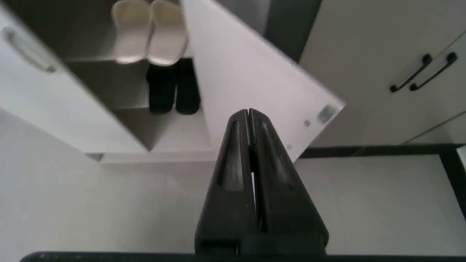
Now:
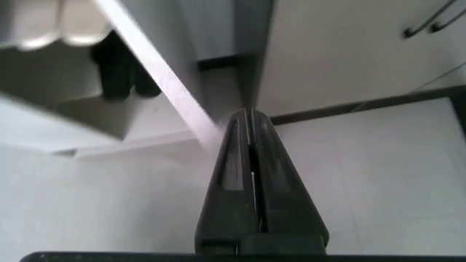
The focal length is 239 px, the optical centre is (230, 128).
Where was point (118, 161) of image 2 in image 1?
[139, 171]
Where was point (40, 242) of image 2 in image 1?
[51, 238]
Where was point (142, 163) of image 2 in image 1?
[160, 176]
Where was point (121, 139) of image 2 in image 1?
[149, 150]
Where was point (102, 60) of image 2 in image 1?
[154, 81]
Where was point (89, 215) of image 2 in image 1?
[103, 218]
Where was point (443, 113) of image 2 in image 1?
[433, 169]
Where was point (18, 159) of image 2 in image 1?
[50, 157]
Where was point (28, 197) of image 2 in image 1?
[50, 193]
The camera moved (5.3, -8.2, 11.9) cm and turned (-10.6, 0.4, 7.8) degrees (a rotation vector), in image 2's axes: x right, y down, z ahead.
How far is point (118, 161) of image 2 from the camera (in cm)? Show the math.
Same point in image 1: (139, 171)
Lens distortion: small
Without the rotation = (139, 171) rotated by (10.6, -0.4, -7.8) degrees = (143, 138)
Parallax in x = 143 - 118 = 25 px
Pixels from centre = 143 - 230 = -87 px
Depth = (focal length · move right - pixels from centre · move ahead) / parallax = (239 · 5.3 - (-87) · 11.9) / 25 = (1266.7 - (-1035.3)) / 25 = 2302 / 25 = 92.1 cm
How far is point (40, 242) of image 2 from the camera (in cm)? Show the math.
Same point in image 1: (51, 238)
Lens distortion: small
Without the rotation = (51, 238) rotated by (10.6, -0.4, -7.8) degrees = (74, 210)
Parallax in x = 74 - 40 = 34 px
Pixels from centre = 74 - 230 = -156 px
Depth = (focal length · move right - pixels from centre · move ahead) / parallax = (239 · 5.3 - (-156) · 11.9) / 34 = (1266.7 - (-1856.4)) / 34 = 3123.1 / 34 = 91.9 cm
